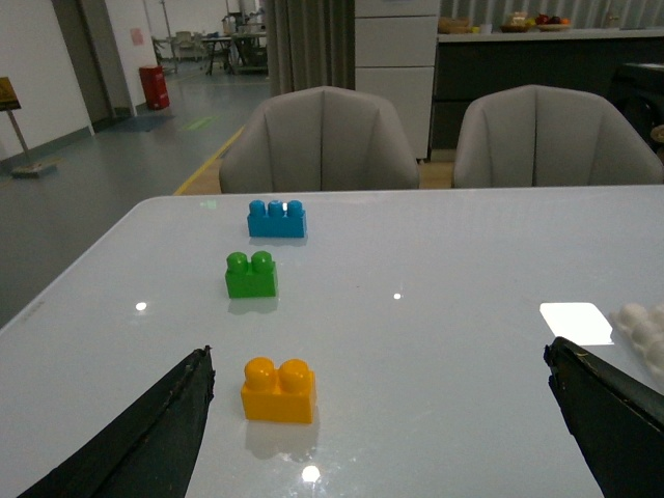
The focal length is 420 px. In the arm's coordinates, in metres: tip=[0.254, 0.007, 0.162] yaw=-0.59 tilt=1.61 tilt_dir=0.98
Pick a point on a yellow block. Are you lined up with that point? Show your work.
Yellow block: at (278, 390)
Spot straight below the gripper: below the image
Error right in the image: about -0.053 m
Error up in the image: about 0.190 m
Image right, in the arm's axes = (cos(yaw), sin(yaw)) = (cos(-0.59), sin(-0.59)) = (0.831, -0.556)
Image up, in the arm's axes = (-sin(yaw), cos(yaw)) = (0.556, 0.831)
Move = error right * image right + error up * image up = -0.053 * (0.831, -0.556) + 0.190 * (0.556, 0.831) = (0.062, 0.187) m
New position = tip + move = (0.254, 0.007) + (0.062, 0.187) = (0.316, 0.194) m
Distance to move = sqrt(0.062^2 + 0.187^2) = 0.197 m
Lined up (within 0.02 m)? 0.197 >= 0.02, so no
